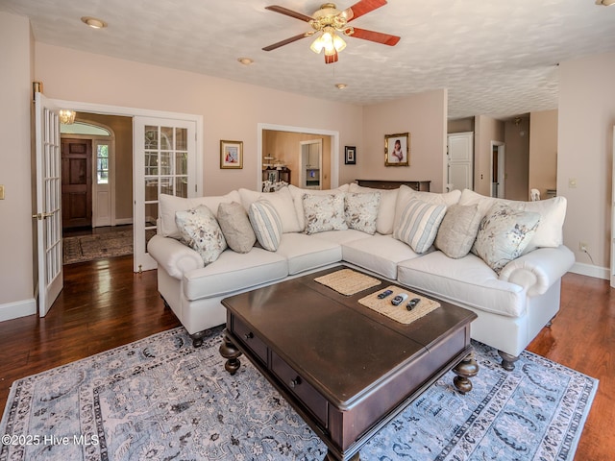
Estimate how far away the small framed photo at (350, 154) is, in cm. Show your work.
Edges: (350, 145), (350, 164)
Actual size ≈ 36.9 cm
Size in pixels = 164 - 145 = 19 px
Focal length ≈ 330 px
Distance = focal length × actual size / size in pixels = 330 × 36.9 / 19 = 640.9 cm
